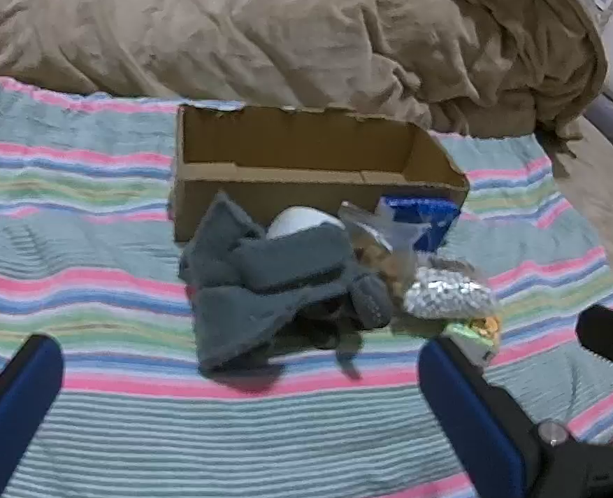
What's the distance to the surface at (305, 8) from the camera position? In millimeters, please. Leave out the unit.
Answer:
489
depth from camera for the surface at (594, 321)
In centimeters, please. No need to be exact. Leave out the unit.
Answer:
15
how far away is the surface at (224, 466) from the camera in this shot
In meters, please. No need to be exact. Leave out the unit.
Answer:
0.22
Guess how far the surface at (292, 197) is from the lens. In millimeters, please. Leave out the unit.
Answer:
322
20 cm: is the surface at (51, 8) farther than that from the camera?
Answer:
yes
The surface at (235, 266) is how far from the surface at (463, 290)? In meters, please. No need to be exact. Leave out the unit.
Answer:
0.17
